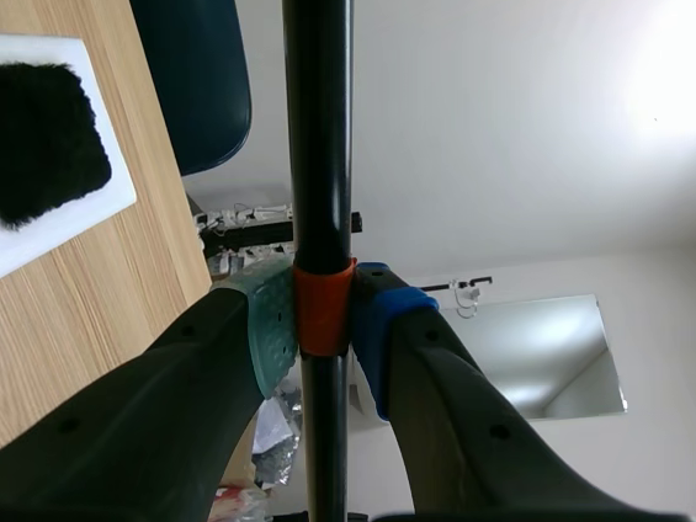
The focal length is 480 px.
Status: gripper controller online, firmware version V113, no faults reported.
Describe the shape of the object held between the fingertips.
It is a long, straight, thin cylinder.
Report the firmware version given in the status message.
V113
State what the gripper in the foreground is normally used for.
It is used for grasping and holding objects.
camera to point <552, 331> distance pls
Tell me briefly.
Point <552, 331> is at a depth of 2.43 m.
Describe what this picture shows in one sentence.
A gripper with one pale green fingertip and one blue fingertip holds a black rod at an orange band, beside a wooden surface with a dark furry patch on a white base, in a white-walled room.
